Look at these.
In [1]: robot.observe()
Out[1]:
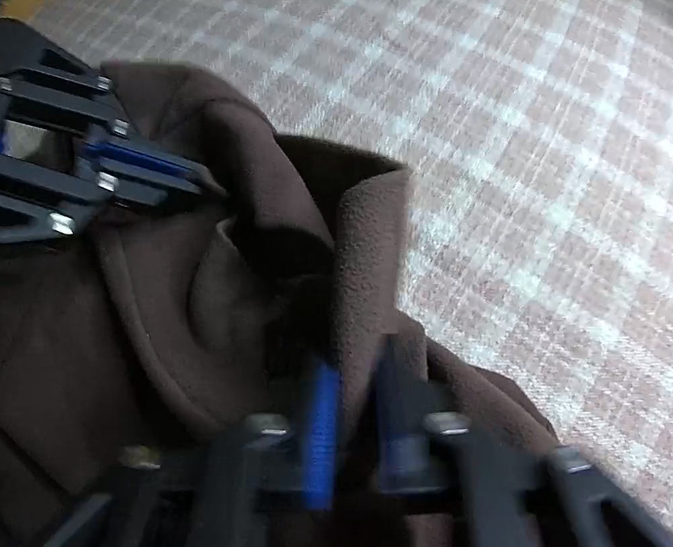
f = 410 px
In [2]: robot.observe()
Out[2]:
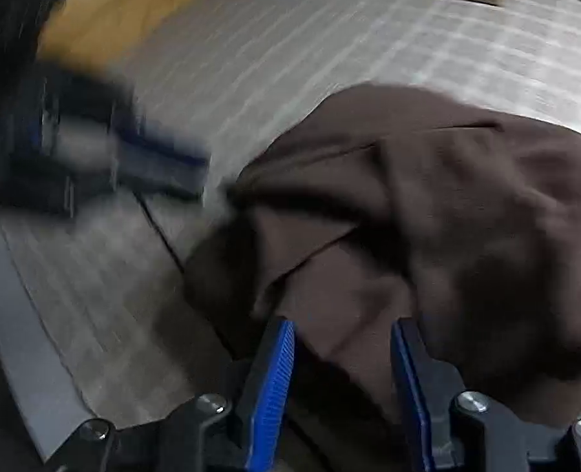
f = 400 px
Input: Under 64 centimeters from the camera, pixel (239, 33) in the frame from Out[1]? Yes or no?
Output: yes
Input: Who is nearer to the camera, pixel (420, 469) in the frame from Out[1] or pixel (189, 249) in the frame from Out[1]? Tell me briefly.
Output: Pixel (420, 469) in the frame from Out[1].
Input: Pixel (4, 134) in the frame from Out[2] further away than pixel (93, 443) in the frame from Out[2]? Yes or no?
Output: yes
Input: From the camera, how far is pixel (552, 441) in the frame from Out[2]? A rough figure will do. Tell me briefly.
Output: Depth: 6 centimeters.
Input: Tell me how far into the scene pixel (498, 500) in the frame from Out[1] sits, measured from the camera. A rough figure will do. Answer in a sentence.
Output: I'd say 6 centimeters.
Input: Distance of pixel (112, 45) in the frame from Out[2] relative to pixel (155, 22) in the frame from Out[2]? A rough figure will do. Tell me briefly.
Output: Close to 10 centimeters.
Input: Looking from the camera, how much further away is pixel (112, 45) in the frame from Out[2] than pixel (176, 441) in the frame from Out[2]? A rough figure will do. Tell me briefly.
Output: Approximately 55 centimeters.
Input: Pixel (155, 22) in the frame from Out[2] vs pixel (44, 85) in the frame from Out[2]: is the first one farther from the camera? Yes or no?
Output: yes
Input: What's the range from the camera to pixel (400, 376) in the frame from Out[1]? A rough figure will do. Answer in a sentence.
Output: Its depth is about 9 centimeters.
